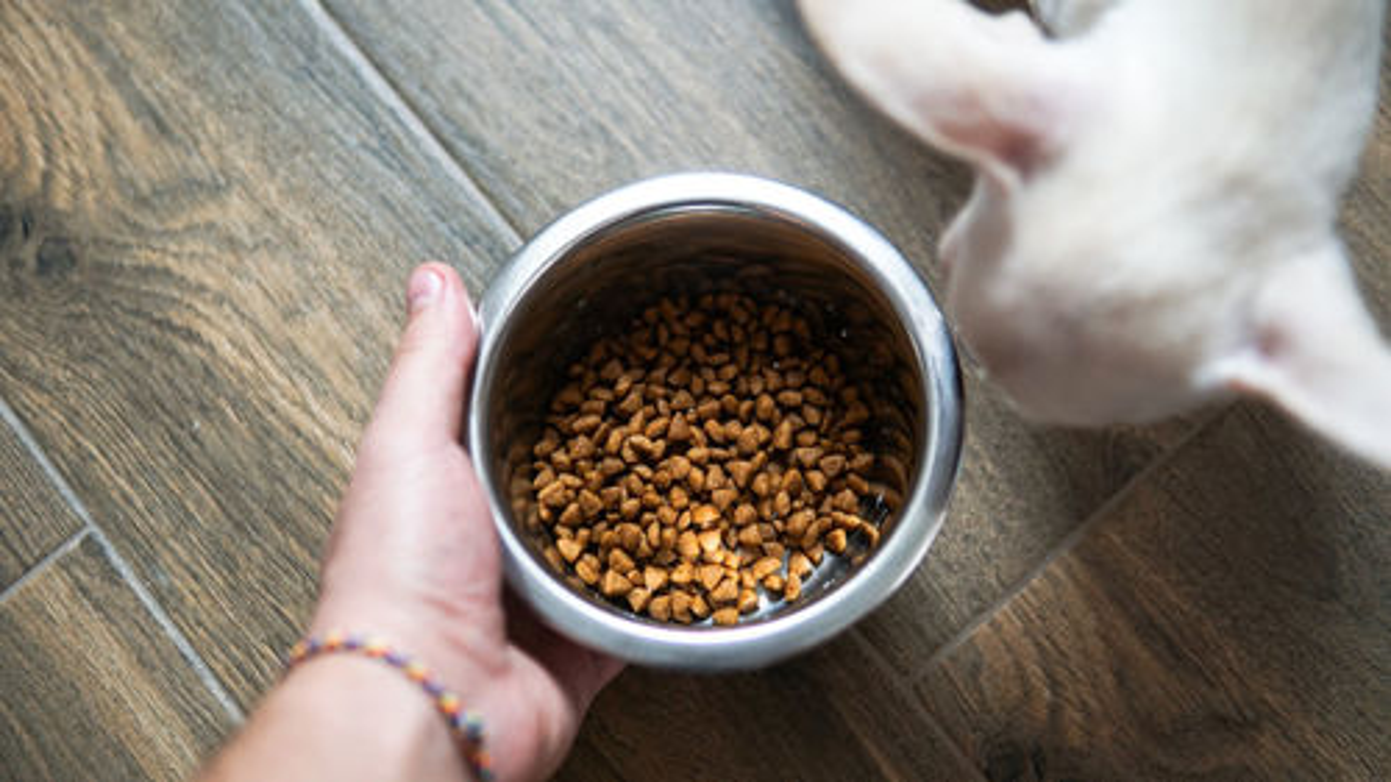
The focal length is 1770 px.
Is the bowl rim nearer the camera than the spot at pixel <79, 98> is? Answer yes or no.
yes
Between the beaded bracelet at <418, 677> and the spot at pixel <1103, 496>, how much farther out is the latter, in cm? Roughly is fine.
11 cm
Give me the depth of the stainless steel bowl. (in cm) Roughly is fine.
60 cm
